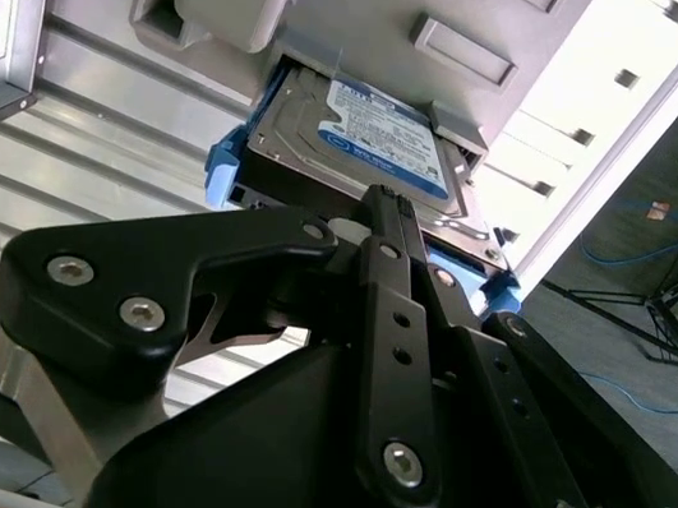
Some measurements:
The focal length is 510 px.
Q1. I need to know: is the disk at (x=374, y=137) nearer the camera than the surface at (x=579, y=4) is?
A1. Yes

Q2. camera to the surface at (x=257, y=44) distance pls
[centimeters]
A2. 15.3 cm

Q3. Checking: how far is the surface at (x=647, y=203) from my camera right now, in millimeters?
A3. 1204 mm

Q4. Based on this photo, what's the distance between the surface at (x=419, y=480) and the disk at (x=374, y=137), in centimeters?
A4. 17.4 cm

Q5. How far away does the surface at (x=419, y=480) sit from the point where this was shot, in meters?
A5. 0.064 m

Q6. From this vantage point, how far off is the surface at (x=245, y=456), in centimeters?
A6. 6.4 cm

